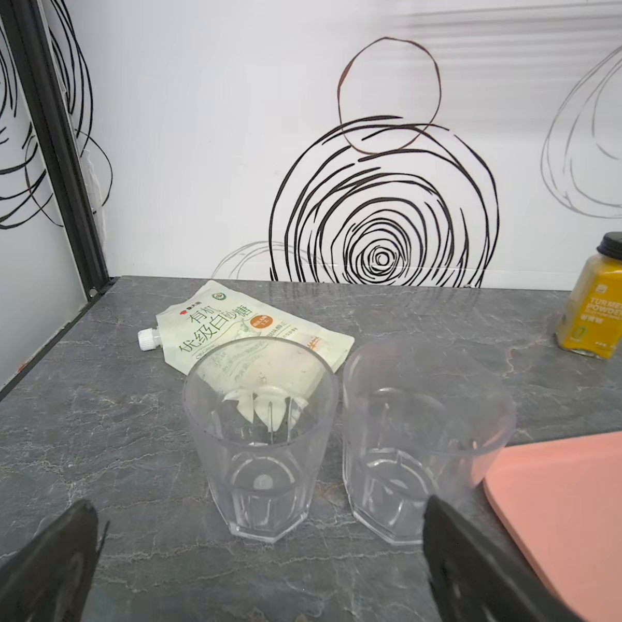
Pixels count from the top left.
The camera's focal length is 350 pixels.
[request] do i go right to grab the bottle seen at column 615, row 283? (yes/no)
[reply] yes
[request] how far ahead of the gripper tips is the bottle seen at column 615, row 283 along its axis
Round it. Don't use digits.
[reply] twenty-two centimetres
